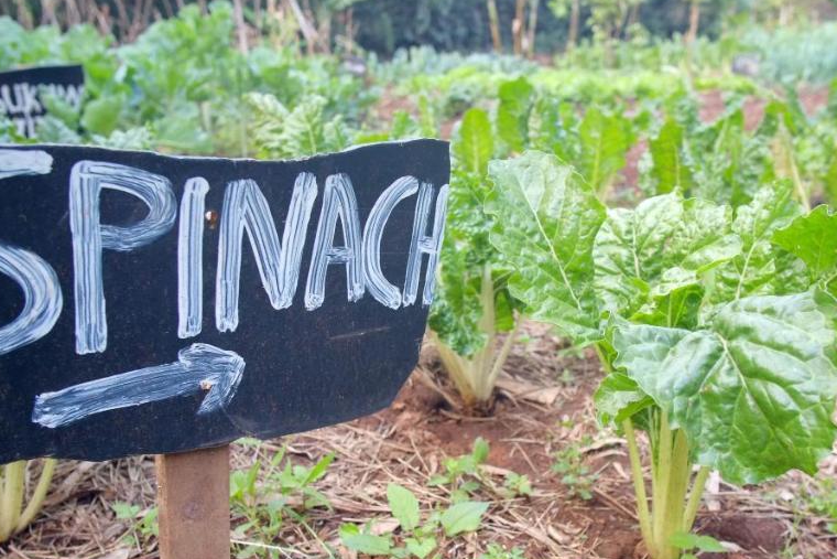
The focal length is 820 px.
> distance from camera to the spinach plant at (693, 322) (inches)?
25.9
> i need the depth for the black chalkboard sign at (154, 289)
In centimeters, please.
50.5
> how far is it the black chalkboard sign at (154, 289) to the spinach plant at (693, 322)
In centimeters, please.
40.4
